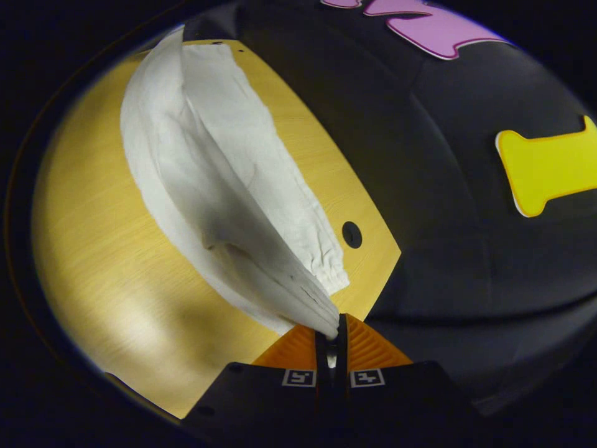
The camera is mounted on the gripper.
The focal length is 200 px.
I'd like to know the distance between the surface at (310, 239) and the surface at (458, 342).
Options: 14 cm | 44 cm | 8 cm | 25 cm
44 cm
Report the point-to-point distance between the surface at (305, 127) and the surface at (449, 259).
Options: 106 cm | 48 cm
48 cm
Give me the depth of the surface at (402, 144).
Options: 32 cm | 12 cm | 19 cm | 53 cm
32 cm
If you stretched a string from the surface at (386, 82) straight to the surface at (402, 144), how long would it be?
Options: 9 cm | 6 cm | 25 cm | 15 cm
15 cm
closest to cam between the surface at (449, 259) and the surface at (310, 239)?
Options: the surface at (310, 239) | the surface at (449, 259)
the surface at (310, 239)
From the camera's point of view, which is nearer: the surface at (397, 250) or the surface at (386, 82)?
Options: the surface at (397, 250) | the surface at (386, 82)
the surface at (386, 82)
